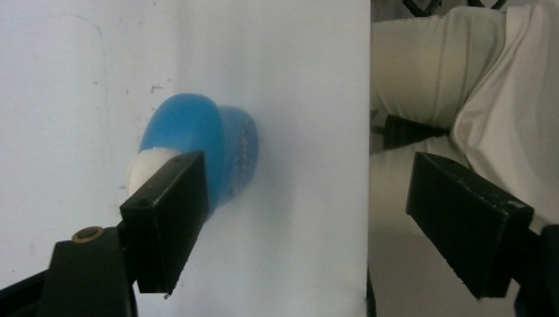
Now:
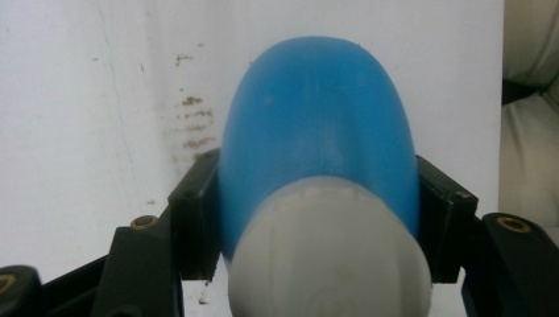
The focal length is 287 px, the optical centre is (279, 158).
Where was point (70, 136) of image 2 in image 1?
[69, 134]
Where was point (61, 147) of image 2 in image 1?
[62, 141]
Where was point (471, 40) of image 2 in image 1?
[350, 93]
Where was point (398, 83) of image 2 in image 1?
[301, 117]
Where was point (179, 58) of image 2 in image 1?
[154, 87]
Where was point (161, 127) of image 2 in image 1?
[136, 133]
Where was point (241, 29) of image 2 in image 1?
[198, 72]
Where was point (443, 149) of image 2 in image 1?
[331, 166]
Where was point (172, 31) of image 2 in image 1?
[150, 68]
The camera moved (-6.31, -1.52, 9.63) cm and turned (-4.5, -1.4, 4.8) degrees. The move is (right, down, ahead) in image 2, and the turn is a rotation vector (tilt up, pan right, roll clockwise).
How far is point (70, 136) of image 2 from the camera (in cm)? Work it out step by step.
Match in image 1: (69, 134)
Lens distortion: small
Without the rotation = (69, 134) rotated by (4.5, 1.4, -4.8) degrees = (76, 129)
Shift in y = 129 − 136 = -7 px, too small to triangulate
Estimated depth ≈ 24.0 cm
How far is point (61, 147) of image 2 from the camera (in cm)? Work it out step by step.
Match in image 1: (62, 141)
Lens distortion: small
Without the rotation = (62, 141) rotated by (4.5, 1.4, -4.8) degrees = (70, 137)
Shift in y = 137 − 147 = -10 px
Pixels from centre = 137 − 158 = -21 px
Depth = (focal length × move down − pixels from centre × move ahead) ÷ shift = (287 × (-1.52) − (-21) × 9.63) ÷ (-10) = (-436.24 − (-202.23)) ÷ (-10) = -234.01 ÷ (-10) = 23.4 cm
